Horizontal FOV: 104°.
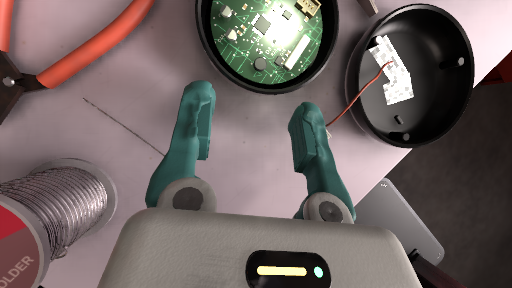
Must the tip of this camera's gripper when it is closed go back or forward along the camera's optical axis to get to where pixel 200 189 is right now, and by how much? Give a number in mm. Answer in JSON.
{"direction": "back", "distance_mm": 54}

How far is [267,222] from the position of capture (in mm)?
50

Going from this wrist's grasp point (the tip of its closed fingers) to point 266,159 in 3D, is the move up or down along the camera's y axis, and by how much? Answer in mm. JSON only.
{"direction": "down", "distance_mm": 32}

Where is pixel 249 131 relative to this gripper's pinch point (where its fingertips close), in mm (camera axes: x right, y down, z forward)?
(-3, 13, 19)

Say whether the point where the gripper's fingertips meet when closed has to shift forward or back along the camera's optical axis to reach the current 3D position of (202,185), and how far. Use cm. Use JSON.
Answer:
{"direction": "back", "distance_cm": 5.3}

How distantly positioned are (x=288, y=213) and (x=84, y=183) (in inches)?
5.12

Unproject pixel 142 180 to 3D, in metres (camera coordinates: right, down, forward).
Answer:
(-0.074, 0.024, 0.132)

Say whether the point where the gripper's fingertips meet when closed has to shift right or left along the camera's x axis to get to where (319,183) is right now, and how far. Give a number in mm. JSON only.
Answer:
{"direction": "right", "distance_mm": 28}

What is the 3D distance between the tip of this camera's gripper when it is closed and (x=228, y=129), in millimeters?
26

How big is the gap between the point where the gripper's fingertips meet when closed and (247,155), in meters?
0.036

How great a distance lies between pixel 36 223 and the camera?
0.247 feet

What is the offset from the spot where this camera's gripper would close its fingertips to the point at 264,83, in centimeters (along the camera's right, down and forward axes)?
(0.6, -1.5, 0.1)

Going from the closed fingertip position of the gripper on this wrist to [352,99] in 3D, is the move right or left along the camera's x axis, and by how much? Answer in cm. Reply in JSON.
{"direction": "right", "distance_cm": 6.5}

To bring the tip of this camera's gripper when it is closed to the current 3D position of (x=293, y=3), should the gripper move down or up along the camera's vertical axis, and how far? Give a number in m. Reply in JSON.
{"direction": "up", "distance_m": 0.061}

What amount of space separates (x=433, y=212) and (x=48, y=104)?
1408 mm

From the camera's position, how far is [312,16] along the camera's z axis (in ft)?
0.386

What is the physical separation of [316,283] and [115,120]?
0.135 metres

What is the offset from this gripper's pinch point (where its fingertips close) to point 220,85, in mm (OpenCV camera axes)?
(-22, -17, 11)

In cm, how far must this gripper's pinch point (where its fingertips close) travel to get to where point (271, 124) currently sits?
2.5

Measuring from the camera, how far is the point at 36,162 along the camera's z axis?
120mm
